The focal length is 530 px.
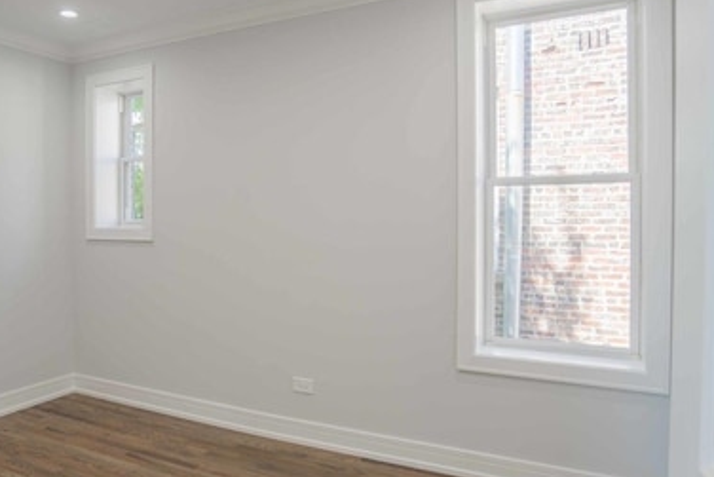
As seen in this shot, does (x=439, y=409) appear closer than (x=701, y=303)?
No

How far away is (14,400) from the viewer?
11.9ft

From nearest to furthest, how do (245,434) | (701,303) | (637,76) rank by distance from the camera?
(701,303), (637,76), (245,434)

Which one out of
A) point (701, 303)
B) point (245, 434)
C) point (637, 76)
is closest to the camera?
point (701, 303)

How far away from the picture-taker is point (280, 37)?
3.38 metres

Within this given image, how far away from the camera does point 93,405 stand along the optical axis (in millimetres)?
3814

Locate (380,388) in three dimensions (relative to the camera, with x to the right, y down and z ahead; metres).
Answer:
(0.11, 0.89, 3.20)

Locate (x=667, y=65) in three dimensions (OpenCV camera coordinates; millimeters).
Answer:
(1408, -807, 2690)

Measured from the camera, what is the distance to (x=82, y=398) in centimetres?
396

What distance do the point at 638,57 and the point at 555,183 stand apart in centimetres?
72

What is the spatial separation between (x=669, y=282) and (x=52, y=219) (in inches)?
161

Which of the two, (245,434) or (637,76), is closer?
(637,76)

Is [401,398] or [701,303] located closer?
[701,303]

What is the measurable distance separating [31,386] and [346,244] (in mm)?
2739

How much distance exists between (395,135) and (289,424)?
6.38 ft

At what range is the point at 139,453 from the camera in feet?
10.0

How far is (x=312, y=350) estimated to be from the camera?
11.0ft

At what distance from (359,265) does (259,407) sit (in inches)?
47.8

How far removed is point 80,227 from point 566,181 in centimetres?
354

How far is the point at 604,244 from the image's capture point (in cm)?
296

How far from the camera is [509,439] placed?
2983 millimetres

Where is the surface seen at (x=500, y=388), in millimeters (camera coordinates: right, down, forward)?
(736, 802, 2992)

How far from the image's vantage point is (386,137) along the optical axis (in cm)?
315
